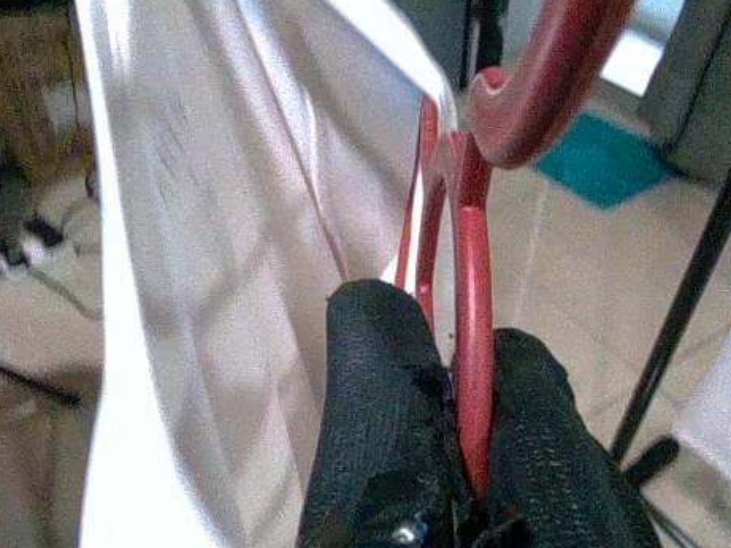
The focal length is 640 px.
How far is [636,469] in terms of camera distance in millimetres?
921

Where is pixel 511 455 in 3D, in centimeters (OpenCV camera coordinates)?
(1.5, 1.8, 6.3)

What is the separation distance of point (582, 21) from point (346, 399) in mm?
43

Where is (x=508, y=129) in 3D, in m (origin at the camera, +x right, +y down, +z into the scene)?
(0.014, -0.014, 0.063)

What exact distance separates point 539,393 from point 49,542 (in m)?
1.056

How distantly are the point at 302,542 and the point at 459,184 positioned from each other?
0.159 ft

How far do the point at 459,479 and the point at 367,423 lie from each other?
0.42 inches

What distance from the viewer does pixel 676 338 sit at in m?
0.634

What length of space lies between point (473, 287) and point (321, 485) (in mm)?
32

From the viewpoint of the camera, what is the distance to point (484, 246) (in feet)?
0.272

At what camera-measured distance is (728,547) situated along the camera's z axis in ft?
2.804

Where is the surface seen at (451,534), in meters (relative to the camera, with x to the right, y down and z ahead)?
(0.008, 0.024, 0.058)

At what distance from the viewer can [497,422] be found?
0.222 ft

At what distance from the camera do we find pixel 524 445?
0.209 feet

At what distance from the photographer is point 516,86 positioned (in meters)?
0.061

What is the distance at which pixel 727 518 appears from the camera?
2.905 ft

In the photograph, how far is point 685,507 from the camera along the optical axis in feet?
2.950

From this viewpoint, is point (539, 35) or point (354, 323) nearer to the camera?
point (539, 35)

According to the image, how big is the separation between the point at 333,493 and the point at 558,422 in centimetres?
2.5
